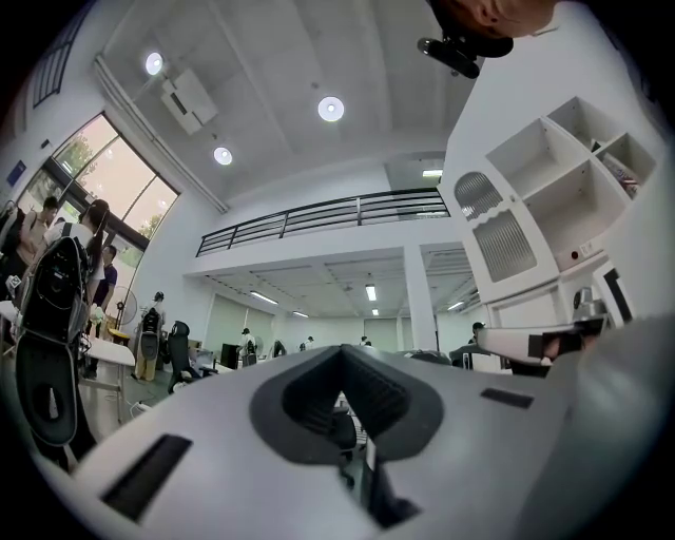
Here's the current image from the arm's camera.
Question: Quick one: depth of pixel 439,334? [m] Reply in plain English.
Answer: Measured from the camera, pixel 439,334 is 6.025 metres away.

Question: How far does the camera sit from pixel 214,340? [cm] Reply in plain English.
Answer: The camera sees pixel 214,340 at a depth of 401.2 centimetres.

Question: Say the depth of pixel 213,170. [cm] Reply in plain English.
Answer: The z-distance from the camera to pixel 213,170 is 397.1 centimetres.

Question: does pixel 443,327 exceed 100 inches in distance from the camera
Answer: Yes

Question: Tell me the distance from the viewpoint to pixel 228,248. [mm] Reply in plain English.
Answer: Pixel 228,248 sits 3423 millimetres from the camera.

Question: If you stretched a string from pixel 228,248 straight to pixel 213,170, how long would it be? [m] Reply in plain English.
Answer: The 3D distance between pixel 228,248 and pixel 213,170 comes to 3.180 metres.

